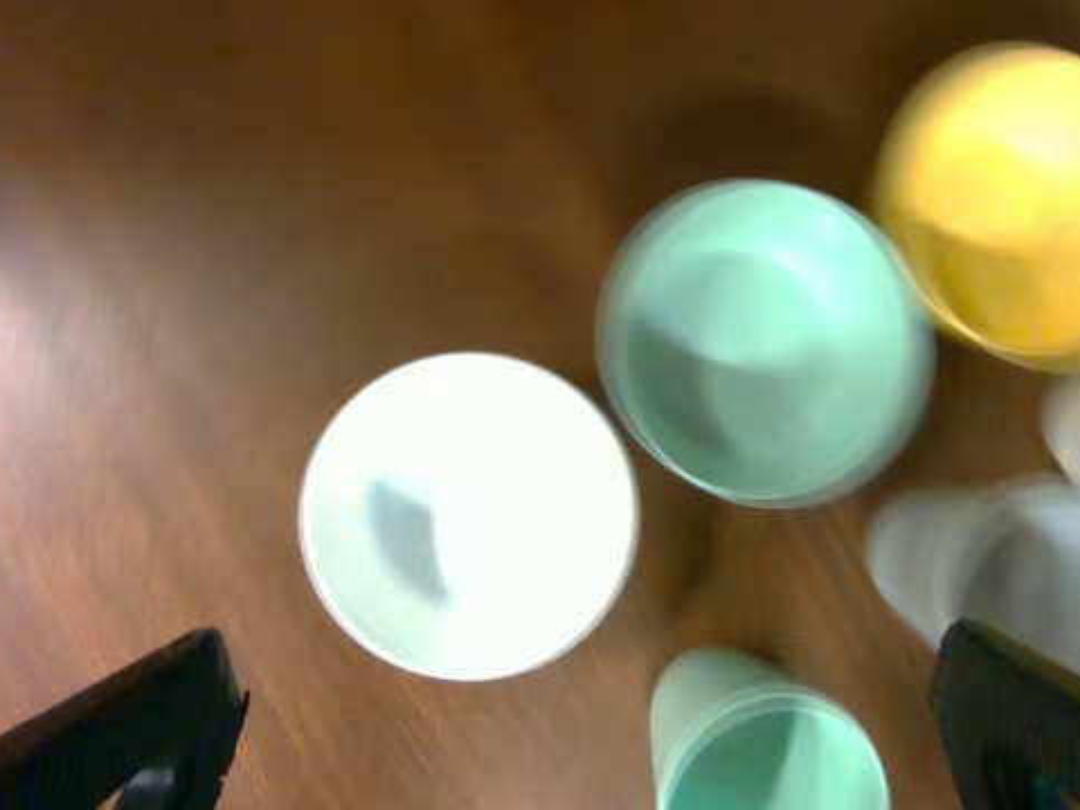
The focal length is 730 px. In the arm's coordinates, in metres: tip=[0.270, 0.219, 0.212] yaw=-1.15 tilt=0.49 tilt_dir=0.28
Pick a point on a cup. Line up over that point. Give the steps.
Cup: at (759, 745)
Going straight down, the gripper lands at: (555, 500)
Error right in the image ≈ 0.071 m
Error up in the image ≈ -0.081 m
Image right, in the arm's axes = (cos(yaw), sin(yaw)) = (cos(-1.15), sin(-1.15)) = (0.408, -0.913)
Image up, in the arm's axes = (-sin(yaw), cos(yaw)) = (0.913, 0.408)
Move = error right × image right + error up × image up = 0.071 × (0.408, -0.913) + (-0.081) × (0.913, 0.408) = (-0.045, -0.098) m
New position = tip + move = (0.270, 0.219) + (-0.045, -0.098) = (0.225, 0.121) m
Distance to move = √((-0.045)² + (-0.098)²) = 0.108 m
Lined up to begin with (within 0.02 m)? 0.108 ≥ 0.02, so no
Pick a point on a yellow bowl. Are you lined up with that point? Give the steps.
Yellow bowl: at (1038, 176)
Going straight down, the gripper lands at: (555, 500)
Error right in the image ≈ 0.216 m
Error up in the image ≈ 0.145 m
Image right, in the arm's axes = (cos(yaw), sin(yaw)) = (cos(-1.15), sin(-1.15)) = (0.408, -0.913)
Image up, in the arm's axes = (-sin(yaw), cos(yaw)) = (0.913, 0.408)
Move = error right × image right + error up × image up = 0.216 × (0.408, -0.913) + 0.145 × (0.913, 0.408) = (0.221, -0.138) m
New position = tip + move = (0.270, 0.219) + (0.221, -0.138) = (0.491, 0.081) m
Distance to move = √(0.221² + (-0.138)²) = 0.261 m
Lined up (within 0.02 m)? 0.261 ≥ 0.02, so no
